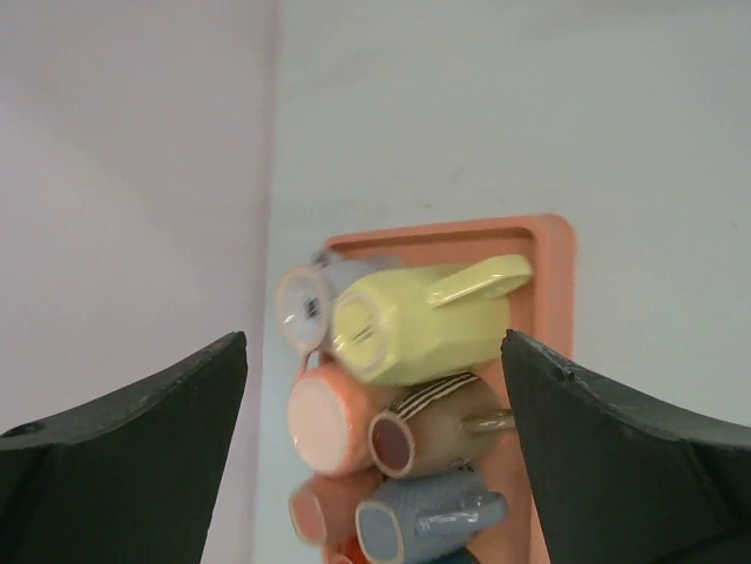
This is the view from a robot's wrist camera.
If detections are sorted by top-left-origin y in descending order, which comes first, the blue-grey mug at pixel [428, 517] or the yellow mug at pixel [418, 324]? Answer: the blue-grey mug
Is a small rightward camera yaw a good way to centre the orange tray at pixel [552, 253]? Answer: yes
